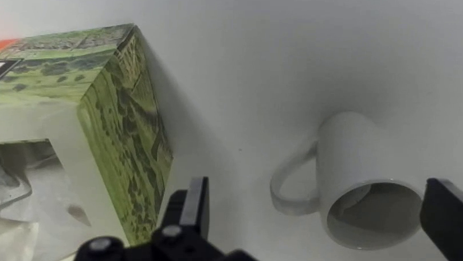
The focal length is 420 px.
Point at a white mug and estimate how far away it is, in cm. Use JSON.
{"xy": [368, 197], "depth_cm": 31.7}
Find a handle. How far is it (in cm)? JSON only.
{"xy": [294, 207], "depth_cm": 29.0}
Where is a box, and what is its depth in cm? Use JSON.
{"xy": [57, 88], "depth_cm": 22.7}
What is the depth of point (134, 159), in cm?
27.8
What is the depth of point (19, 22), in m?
0.310
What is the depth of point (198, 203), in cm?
13.3
